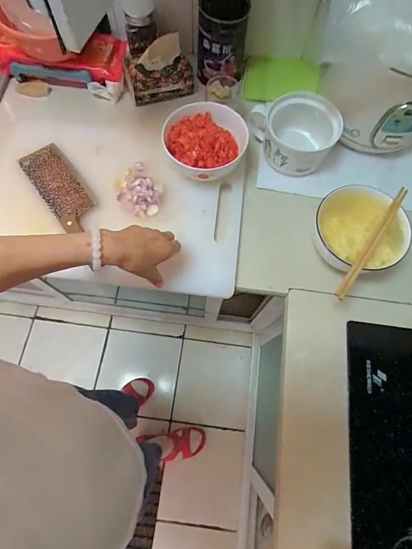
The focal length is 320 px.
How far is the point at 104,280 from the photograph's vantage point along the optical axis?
1.715 feet

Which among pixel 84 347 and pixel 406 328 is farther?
pixel 84 347

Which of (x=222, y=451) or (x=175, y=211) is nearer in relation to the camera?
(x=175, y=211)

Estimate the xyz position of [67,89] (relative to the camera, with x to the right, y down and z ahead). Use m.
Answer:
(-0.289, -0.386, 0.658)

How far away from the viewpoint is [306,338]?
518 mm

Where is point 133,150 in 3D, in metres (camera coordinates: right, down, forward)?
(-0.146, -0.248, 0.632)

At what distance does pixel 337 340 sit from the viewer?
512 mm

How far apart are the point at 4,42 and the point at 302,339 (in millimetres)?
761

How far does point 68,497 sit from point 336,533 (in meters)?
0.365

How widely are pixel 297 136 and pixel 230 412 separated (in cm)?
94.1

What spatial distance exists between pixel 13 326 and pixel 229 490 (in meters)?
1.009

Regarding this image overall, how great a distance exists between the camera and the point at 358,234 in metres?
0.516

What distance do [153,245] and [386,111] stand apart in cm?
47.5

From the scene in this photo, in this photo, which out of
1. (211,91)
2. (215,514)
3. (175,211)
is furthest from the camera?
(215,514)

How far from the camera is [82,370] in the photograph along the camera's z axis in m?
1.259

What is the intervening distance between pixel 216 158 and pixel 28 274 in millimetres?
370

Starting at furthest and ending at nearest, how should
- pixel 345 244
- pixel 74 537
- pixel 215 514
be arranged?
pixel 215 514
pixel 345 244
pixel 74 537

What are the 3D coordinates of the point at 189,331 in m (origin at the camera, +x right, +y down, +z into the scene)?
(-0.063, 0.222, 1.227)

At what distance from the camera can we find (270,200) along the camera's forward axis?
610 millimetres

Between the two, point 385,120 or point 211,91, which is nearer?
point 385,120

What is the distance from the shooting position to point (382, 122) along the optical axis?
1.861 ft

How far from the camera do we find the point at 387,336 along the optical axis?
523 millimetres

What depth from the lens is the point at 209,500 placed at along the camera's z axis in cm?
105.1
